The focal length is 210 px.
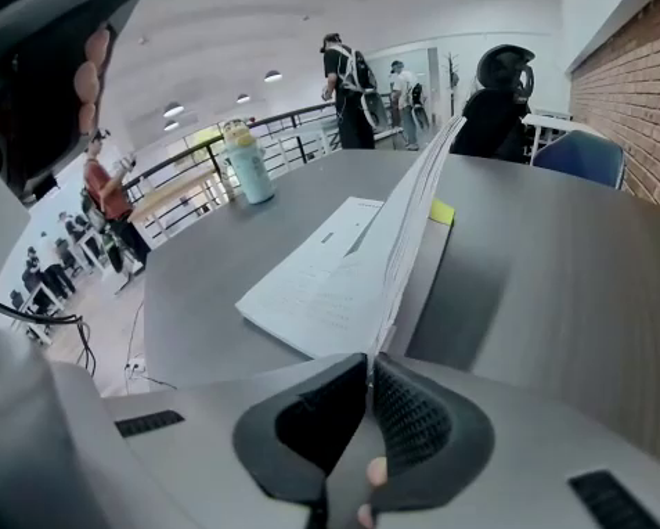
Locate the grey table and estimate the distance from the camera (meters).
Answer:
(220, 254), 0.404 meters

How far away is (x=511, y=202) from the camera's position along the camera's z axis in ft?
0.894

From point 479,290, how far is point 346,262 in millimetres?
156

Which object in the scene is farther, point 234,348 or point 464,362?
point 234,348

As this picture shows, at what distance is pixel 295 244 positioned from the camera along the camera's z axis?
347 millimetres

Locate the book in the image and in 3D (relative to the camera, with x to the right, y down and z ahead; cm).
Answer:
(327, 277), at (-0.3, 1.6, 24.9)

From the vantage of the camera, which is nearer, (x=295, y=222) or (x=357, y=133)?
(x=295, y=222)

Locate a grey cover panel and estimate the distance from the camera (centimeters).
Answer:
(475, 274), 19.9 centimeters

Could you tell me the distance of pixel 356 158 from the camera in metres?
0.670

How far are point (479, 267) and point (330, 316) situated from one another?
17.8 cm

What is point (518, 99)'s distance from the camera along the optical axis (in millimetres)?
438

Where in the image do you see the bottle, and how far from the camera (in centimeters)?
[249, 168], 50.1 centimeters

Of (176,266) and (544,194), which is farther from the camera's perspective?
(176,266)

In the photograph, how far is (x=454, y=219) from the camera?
0.281m

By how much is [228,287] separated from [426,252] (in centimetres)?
28.5

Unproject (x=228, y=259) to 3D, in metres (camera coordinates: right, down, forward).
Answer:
(-0.185, -0.008, 0.377)

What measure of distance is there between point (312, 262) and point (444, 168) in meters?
0.422

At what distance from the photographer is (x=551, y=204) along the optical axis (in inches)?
9.41

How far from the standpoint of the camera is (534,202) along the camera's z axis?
255 mm

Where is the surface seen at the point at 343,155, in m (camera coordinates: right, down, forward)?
(0.043, -0.414, 0.743)

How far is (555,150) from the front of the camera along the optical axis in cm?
53.8
